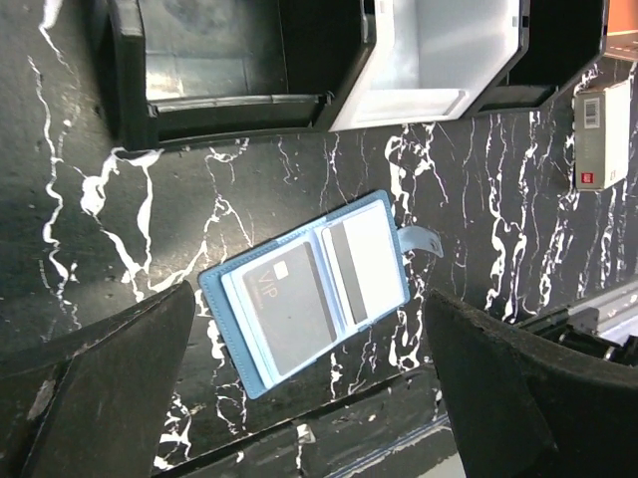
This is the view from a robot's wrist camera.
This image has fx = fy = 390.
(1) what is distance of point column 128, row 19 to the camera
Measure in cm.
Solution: That's 13.7cm.
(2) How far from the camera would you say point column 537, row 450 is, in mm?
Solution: Around 73mm.
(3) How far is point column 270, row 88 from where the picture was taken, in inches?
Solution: It's 9.7in away.
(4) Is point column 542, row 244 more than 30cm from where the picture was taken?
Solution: yep
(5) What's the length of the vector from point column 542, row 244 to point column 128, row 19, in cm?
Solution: It comes to 47.6cm.
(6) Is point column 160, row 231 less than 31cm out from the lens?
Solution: yep
